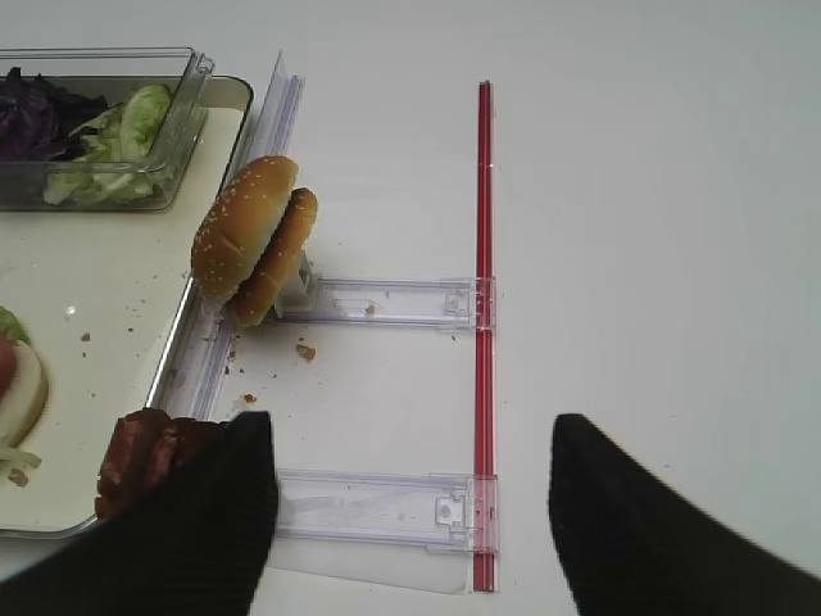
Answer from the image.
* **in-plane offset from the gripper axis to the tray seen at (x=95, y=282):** 0.207 m to the left, 0.074 m down.
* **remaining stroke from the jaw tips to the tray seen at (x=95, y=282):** 0.288 m.
